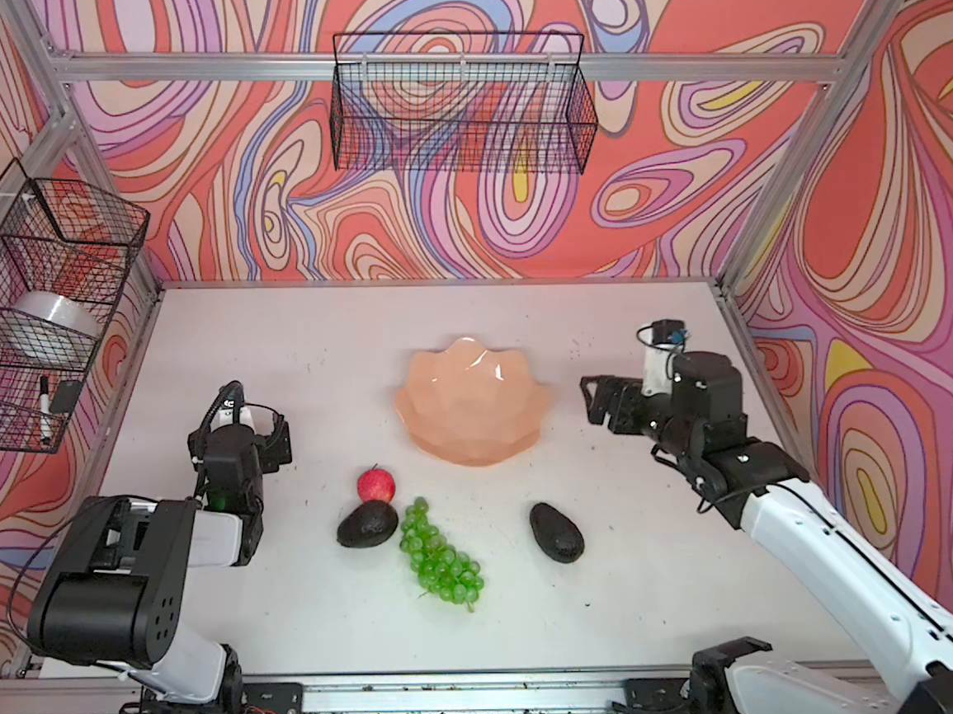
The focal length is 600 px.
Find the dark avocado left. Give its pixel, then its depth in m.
(369, 523), 0.854 m
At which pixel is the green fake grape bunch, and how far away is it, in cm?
(453, 575), 82.2 cm
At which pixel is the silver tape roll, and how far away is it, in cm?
(80, 318), 75.3 cm
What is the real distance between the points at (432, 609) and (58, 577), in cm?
50.4
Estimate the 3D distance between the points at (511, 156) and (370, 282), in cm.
39.6
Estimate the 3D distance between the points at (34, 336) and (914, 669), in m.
0.885
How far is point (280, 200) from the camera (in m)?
1.127
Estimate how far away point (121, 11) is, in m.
0.869
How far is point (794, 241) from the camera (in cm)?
107.9
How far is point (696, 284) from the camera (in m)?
1.278
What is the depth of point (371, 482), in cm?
89.9
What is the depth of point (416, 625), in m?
0.825
